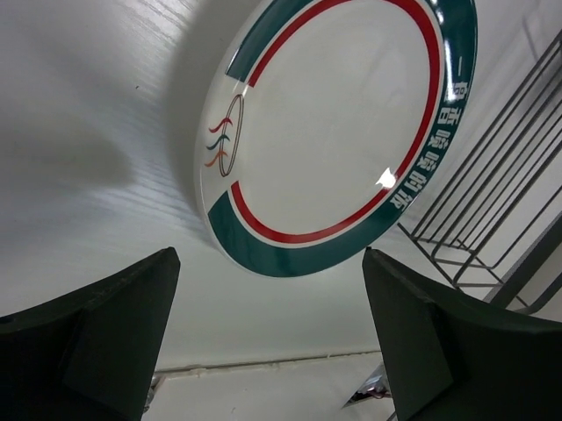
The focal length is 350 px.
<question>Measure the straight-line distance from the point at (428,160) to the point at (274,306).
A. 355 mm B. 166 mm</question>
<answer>B</answer>
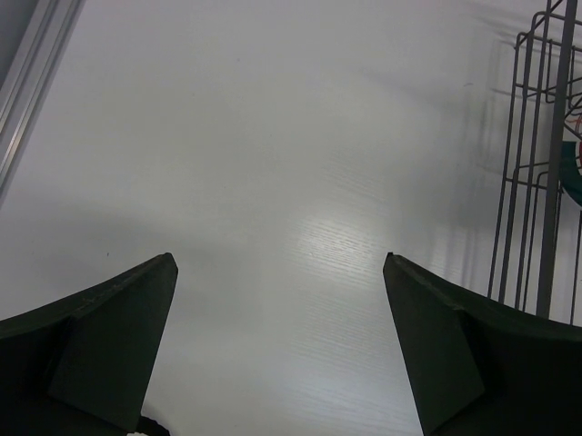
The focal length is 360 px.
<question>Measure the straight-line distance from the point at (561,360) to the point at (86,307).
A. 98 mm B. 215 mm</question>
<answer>A</answer>
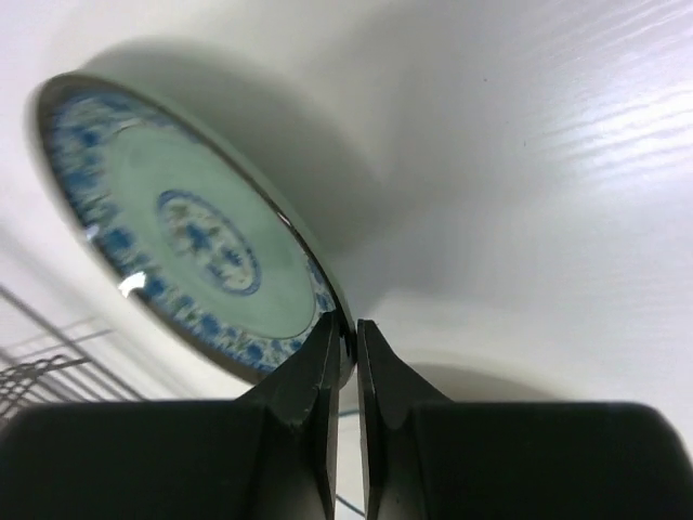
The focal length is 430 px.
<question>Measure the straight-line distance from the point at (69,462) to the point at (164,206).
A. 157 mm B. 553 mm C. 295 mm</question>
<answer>A</answer>
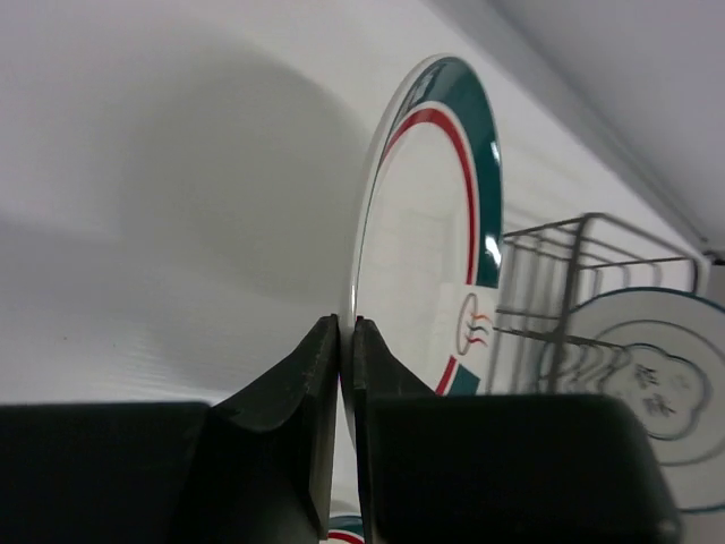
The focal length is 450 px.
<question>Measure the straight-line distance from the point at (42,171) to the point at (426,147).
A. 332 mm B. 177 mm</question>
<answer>B</answer>
